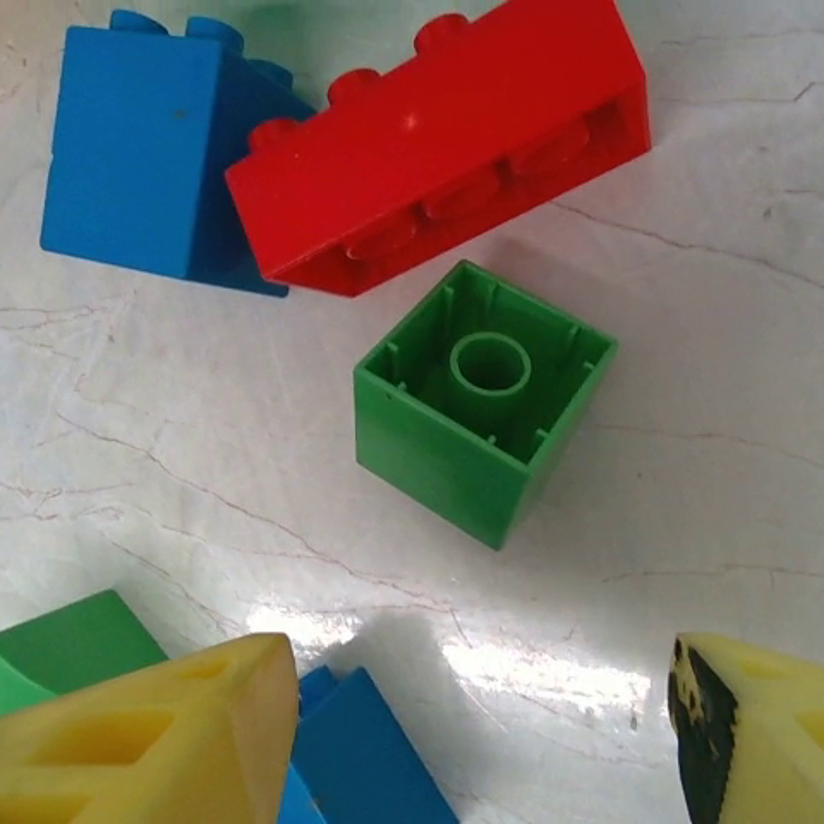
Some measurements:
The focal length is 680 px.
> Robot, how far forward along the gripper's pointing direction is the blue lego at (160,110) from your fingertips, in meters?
That'd be 0.051 m.
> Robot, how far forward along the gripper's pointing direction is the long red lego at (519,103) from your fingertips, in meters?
That'd be 0.034 m.
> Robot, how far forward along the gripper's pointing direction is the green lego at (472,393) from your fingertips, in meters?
That'd be 0.028 m.
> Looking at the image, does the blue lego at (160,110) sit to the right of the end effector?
no
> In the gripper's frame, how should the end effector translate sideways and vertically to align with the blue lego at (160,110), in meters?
Move 0.052 m left and 0.069 m up.
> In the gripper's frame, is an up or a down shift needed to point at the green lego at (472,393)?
Go up.
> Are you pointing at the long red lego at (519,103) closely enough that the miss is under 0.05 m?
no
